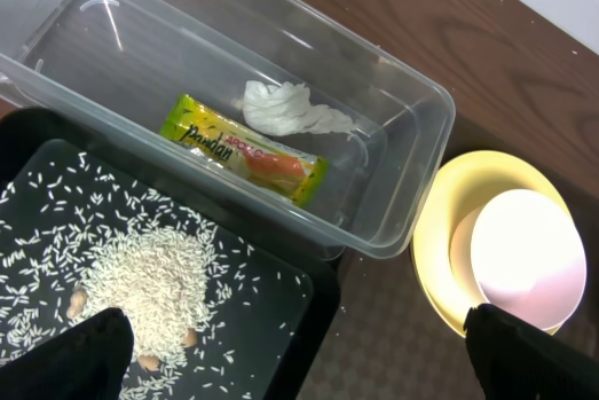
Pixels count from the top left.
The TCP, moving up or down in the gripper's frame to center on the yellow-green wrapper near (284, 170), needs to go 2 inches down.
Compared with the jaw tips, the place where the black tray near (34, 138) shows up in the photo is higher.
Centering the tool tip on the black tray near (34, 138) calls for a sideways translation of 8 inches to the left.
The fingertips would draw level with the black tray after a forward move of 8 inches.
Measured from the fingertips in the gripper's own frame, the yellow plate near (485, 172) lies 7 inches to the right, 3 inches down and 11 inches forward.
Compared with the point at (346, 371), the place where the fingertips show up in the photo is higher.
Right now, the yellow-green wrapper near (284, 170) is 9 inches from the gripper tips.
